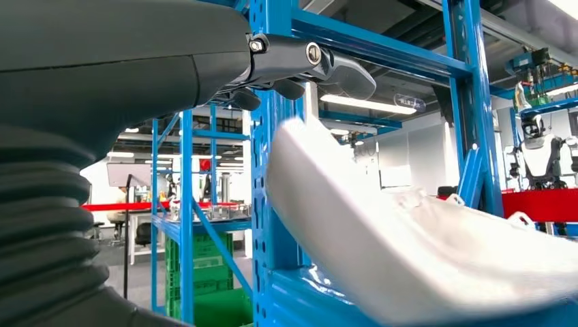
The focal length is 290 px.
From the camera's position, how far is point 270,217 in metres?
0.25
